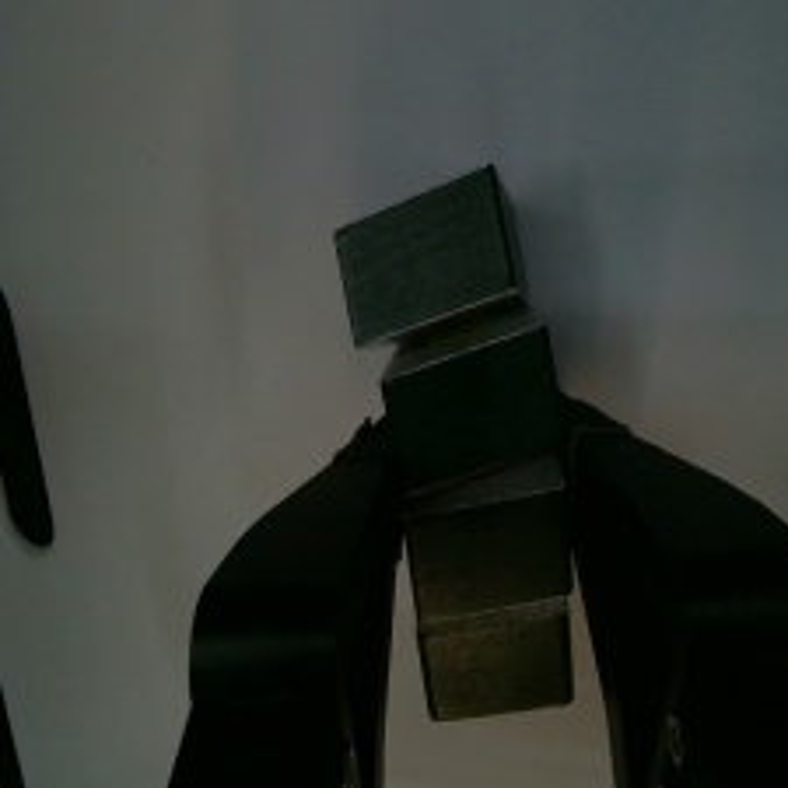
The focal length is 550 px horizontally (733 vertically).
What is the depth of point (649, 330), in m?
0.147
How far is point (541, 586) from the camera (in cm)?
10.7
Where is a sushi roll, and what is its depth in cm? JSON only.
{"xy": [439, 267], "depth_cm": 11.1}
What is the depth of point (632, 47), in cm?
13.6
